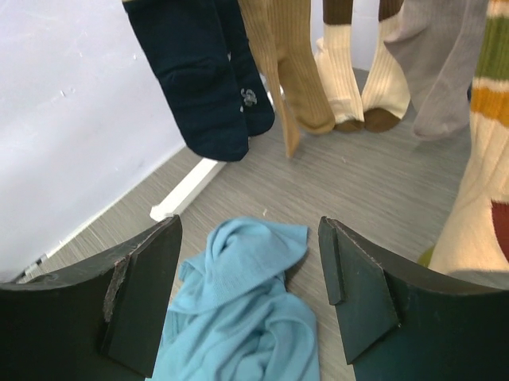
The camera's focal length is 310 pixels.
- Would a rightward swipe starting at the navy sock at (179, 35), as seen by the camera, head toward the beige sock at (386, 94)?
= yes
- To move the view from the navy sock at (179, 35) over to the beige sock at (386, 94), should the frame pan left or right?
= right
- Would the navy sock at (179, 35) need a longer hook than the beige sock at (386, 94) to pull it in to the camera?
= no
